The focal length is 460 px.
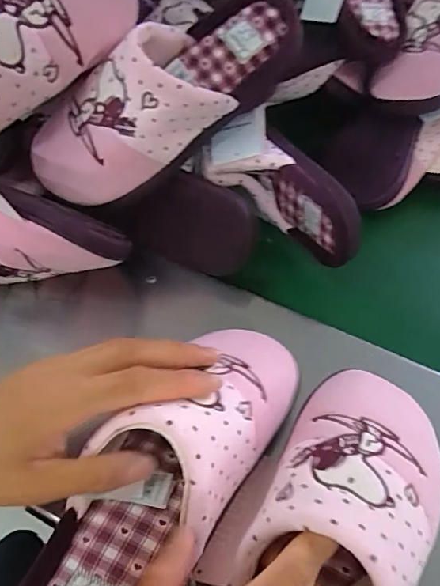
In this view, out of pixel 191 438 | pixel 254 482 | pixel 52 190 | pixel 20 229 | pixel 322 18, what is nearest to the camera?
pixel 191 438

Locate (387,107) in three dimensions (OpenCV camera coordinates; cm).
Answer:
(19.2, -20.5, 53.4)

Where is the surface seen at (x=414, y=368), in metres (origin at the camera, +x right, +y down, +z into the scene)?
(0.163, 0.065, 0.365)

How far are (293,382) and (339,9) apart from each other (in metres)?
0.413

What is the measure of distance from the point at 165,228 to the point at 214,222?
46 mm

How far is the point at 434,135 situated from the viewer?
0.546 meters

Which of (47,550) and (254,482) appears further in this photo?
(254,482)

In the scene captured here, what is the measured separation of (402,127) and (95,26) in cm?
33.3

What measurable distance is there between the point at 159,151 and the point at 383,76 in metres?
0.303

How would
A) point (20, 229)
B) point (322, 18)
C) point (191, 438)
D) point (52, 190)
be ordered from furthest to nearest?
point (322, 18) → point (52, 190) → point (20, 229) → point (191, 438)

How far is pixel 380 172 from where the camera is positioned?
51.8 centimetres

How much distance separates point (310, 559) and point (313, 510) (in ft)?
0.076

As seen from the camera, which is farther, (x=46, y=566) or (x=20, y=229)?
(x=20, y=229)

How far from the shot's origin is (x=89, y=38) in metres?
0.381

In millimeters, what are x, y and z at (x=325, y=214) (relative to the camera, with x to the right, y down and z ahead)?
(93, -64, 402)

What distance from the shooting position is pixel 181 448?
0.237 metres

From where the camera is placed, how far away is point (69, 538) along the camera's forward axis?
0.260 meters

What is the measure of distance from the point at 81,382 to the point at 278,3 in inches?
14.13

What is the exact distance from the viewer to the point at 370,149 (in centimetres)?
54.2

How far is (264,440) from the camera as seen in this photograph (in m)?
0.295

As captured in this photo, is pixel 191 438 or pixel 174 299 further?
pixel 174 299

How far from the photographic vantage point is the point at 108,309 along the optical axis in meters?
0.443

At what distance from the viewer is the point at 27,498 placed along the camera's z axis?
248mm
